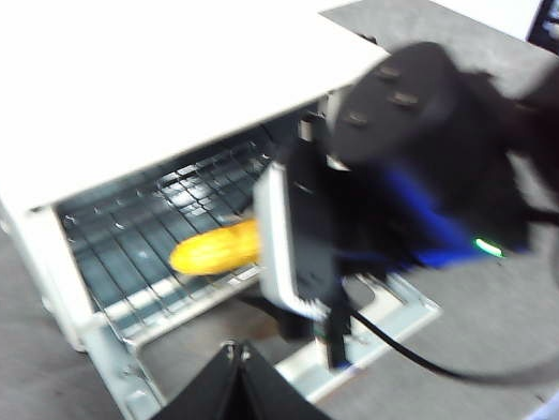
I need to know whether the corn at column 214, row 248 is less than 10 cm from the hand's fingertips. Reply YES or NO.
NO.

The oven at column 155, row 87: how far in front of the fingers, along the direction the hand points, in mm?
Roughly 318 mm.

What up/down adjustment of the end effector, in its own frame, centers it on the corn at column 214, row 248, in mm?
Go 69 mm down.

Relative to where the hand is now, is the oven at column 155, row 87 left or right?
From what I can see, left.

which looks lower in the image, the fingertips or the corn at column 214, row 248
In the image, the fingertips appear lower than the corn at column 214, row 248.

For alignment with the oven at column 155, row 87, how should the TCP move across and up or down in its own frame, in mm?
Move 69 mm left and 62 mm up.

